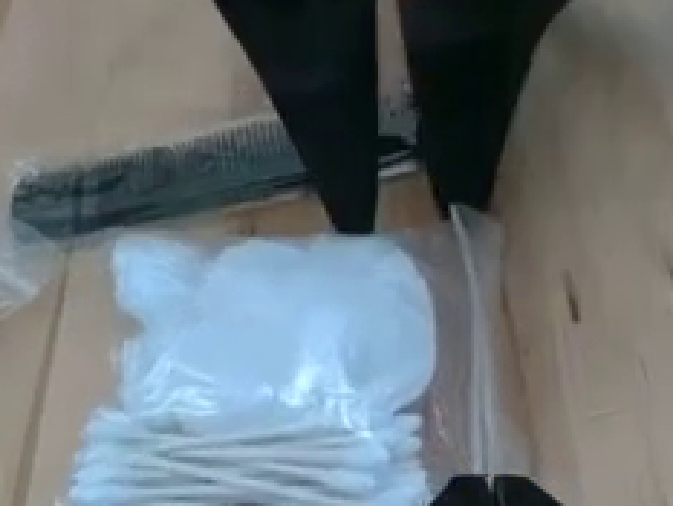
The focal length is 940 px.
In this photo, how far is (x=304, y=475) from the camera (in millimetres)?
206

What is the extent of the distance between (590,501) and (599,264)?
0.222ft

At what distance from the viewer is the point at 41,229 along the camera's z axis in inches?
11.09

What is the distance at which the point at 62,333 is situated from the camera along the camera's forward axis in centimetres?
25.5

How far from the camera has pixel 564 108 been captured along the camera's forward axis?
0.281 metres

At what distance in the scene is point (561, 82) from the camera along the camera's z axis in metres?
0.288

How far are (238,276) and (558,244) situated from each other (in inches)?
3.31

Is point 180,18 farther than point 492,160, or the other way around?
point 180,18

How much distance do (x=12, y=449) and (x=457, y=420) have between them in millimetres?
109

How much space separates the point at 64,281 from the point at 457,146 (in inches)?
4.52

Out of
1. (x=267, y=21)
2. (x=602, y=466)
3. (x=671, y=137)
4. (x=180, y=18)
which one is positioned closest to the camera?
(x=602, y=466)

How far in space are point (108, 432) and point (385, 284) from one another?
7.4 centimetres

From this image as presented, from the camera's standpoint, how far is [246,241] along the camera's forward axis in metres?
0.241

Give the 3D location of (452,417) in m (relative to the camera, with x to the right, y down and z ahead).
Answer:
(0.027, 0.039, 0.216)

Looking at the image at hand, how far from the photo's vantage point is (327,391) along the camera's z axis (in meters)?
0.213

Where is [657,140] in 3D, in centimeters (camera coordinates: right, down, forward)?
(9.1, -3.2, 26.6)

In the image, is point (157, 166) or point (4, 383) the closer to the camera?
point (4, 383)

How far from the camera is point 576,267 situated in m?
0.240

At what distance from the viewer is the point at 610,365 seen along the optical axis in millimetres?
219

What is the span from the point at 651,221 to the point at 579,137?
0.123 ft

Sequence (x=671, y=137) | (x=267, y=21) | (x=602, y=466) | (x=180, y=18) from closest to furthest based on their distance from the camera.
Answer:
(x=602, y=466) < (x=267, y=21) < (x=671, y=137) < (x=180, y=18)

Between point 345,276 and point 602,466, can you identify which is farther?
point 345,276

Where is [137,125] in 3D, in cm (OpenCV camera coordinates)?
(-6.2, -3.9, 30.8)
